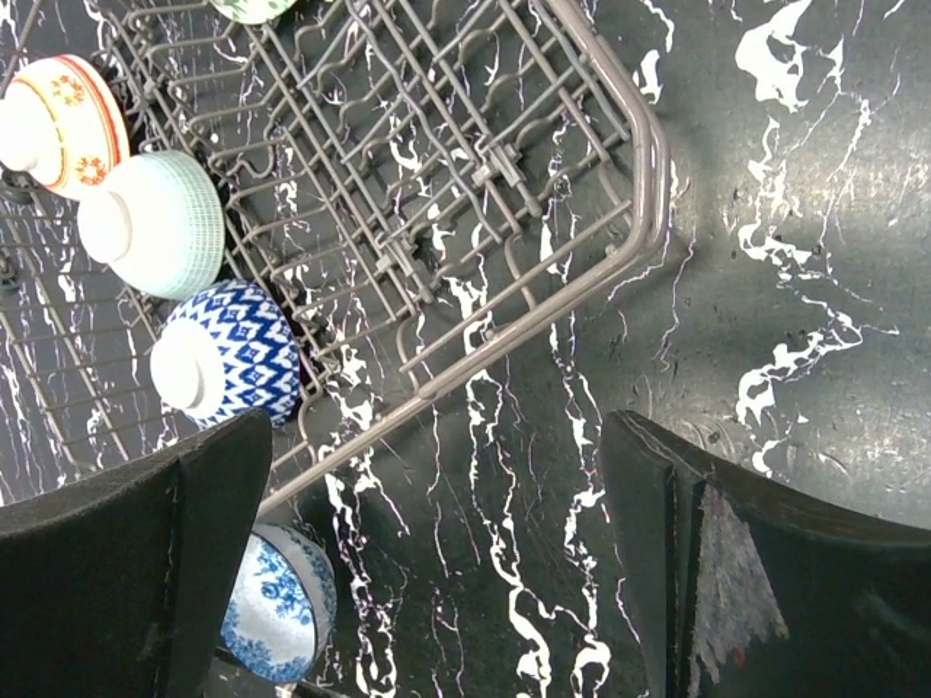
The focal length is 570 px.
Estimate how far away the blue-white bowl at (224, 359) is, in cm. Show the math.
Actual size ~ 9.6 cm
Edges: (151, 354), (297, 351)
Apparent size = sqrt((297 - 151)**2 + (354 - 351)**2) = 146 px
Depth = focal length * actual size / apparent size = 570 * 9.6 / 146 = 37.5 cm
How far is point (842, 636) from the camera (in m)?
0.062
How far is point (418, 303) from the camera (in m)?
0.355
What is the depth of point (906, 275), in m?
0.234
